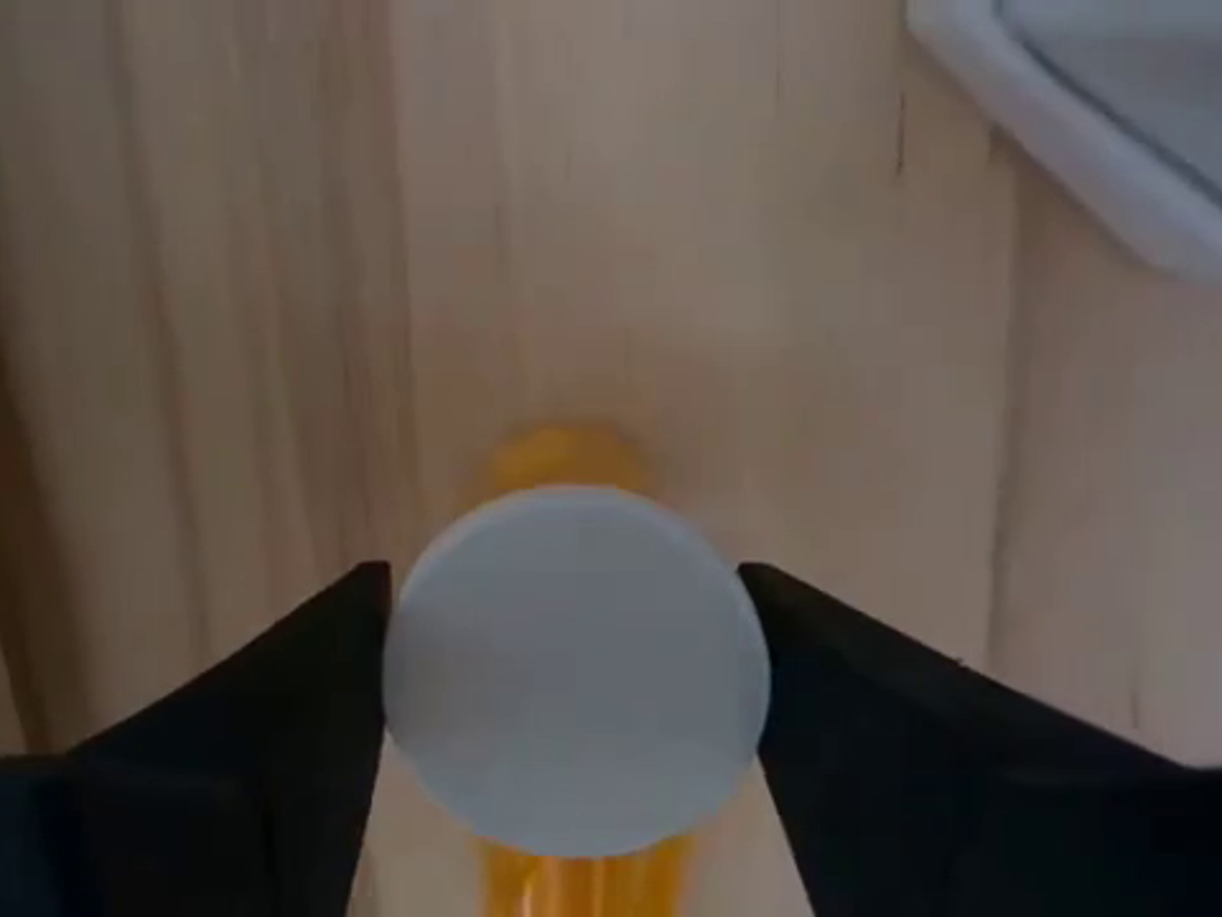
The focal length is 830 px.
> What's the depth to the white cap seen at (576, 645)?
88 millimetres
> Is the breadth of the white cap seen at (576, 645) smaller than 100 millimetres? Reply YES or NO.
YES
